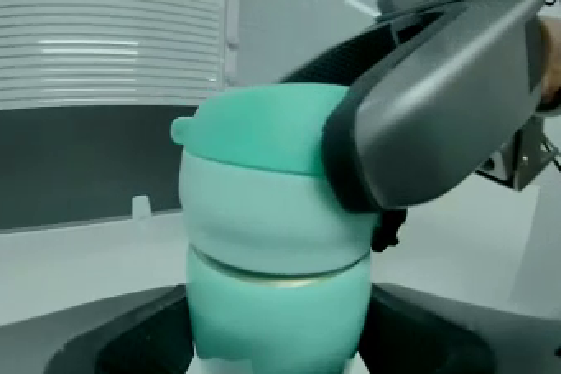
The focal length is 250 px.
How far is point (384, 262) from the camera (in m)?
0.375
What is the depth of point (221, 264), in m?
0.061
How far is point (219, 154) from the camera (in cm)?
5.6
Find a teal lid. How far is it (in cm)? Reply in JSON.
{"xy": [268, 129], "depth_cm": 5.3}
